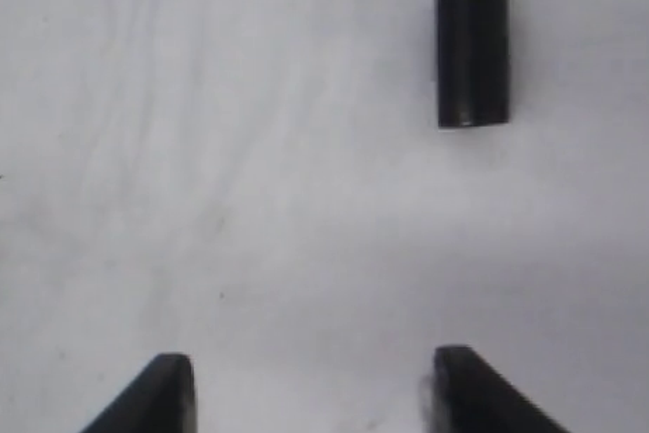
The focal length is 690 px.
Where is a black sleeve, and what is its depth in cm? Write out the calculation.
Pixel: (474, 54)
Edges: (435, 56), (508, 54)
Size in pixels = sqrt((508 - 435)^2 + (56 - 54)^2) = 73 px
Real size ≈ 1.8 cm
Distance = focal length * real size / size in pixels = 690 * 1.8 / 73 = 17.0 cm
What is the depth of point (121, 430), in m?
0.089
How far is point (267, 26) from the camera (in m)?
0.188
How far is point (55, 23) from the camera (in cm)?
19.2
